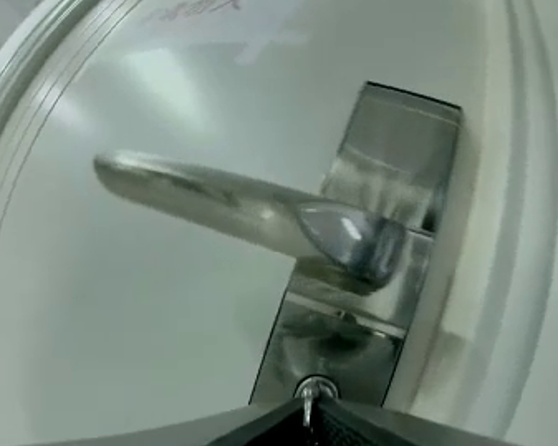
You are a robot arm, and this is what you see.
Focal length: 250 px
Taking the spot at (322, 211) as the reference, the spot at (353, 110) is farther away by 91mm.
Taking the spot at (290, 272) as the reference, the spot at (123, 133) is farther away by 85mm.
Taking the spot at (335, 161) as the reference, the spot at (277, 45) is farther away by 56mm.
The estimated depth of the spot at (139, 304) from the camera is 162mm.
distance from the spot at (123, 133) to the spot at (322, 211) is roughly 236mm
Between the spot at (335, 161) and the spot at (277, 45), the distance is 137mm.
